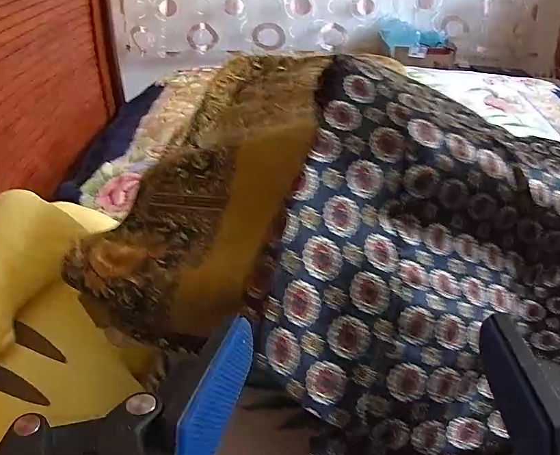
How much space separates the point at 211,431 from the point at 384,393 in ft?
0.28

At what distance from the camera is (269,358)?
14.4cm

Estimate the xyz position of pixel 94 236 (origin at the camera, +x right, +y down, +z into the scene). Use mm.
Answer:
(-96, 5, 203)

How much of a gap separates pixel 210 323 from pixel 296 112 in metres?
0.17

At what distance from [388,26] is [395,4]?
114 mm

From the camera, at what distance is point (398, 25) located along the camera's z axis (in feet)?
5.75

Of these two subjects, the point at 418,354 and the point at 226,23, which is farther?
the point at 226,23

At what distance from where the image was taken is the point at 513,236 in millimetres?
188

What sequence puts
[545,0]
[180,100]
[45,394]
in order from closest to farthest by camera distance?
[45,394] < [180,100] < [545,0]

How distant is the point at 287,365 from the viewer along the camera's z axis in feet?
0.48

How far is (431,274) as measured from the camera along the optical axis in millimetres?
168

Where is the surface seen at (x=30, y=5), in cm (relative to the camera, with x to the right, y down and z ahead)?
(-53.7, -43.4, 66.8)

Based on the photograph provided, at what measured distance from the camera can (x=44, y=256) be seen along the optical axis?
0.36 meters

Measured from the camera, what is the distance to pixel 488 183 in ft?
0.58

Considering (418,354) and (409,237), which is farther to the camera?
(409,237)

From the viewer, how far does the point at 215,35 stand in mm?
1850

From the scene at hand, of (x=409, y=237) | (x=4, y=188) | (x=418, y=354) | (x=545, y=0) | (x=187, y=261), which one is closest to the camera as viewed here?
(x=418, y=354)

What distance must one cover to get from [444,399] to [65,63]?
1.01m

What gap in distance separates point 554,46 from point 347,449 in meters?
2.36

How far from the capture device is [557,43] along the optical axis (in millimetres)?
1734

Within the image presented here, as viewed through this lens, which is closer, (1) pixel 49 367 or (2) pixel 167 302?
(2) pixel 167 302

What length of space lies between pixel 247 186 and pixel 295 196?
0.07m

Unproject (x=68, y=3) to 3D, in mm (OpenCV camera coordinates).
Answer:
(-531, -513, 815)
